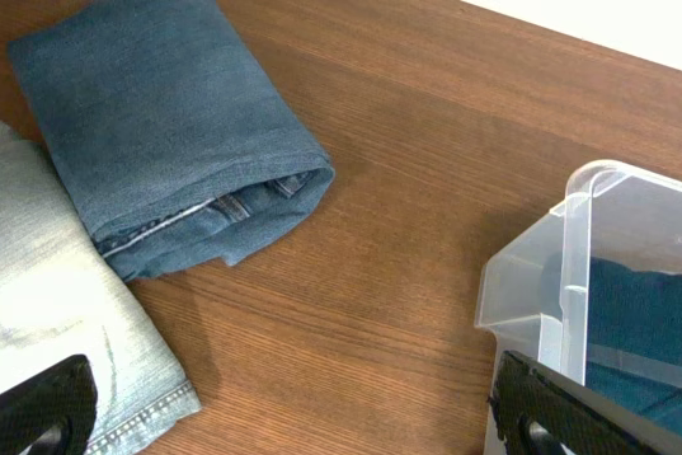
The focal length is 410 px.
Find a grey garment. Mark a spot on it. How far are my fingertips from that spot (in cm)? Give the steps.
Where the fingertips would meet: pixel (295, 376), depth ≈ 9.5 cm
Grey garment: pixel (193, 165), depth ≈ 29.8 cm
Ahead = object depth - fingertip depth = 29.8 - 9.5 = 20.3 cm
Right of the fingertips ≈ -7.5 cm
Down from the fingertips ≈ -8.0 cm
Distance = √(ahead² + right² + down²) = √(20.3² + (-7.5)² + (-8.0)²) = 23.1 cm
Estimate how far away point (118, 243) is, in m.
0.30
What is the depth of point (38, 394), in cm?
7.6
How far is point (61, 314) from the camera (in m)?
0.28
